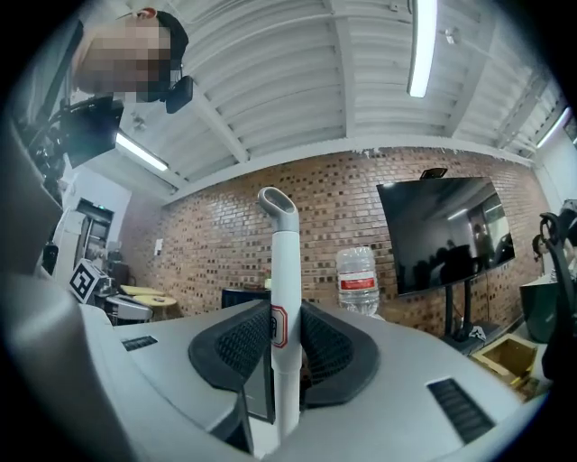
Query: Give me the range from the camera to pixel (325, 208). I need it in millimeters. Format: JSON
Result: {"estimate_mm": 1342}
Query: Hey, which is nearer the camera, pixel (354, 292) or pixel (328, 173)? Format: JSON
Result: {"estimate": "pixel (354, 292)"}
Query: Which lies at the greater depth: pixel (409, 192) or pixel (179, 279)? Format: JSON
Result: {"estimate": "pixel (179, 279)"}
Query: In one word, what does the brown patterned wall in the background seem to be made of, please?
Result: Brick
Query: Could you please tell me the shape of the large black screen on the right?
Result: Roughly rectangular
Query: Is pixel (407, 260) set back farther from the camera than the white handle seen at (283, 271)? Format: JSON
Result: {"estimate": true}
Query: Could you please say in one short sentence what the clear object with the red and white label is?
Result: It is a large clear bottle.
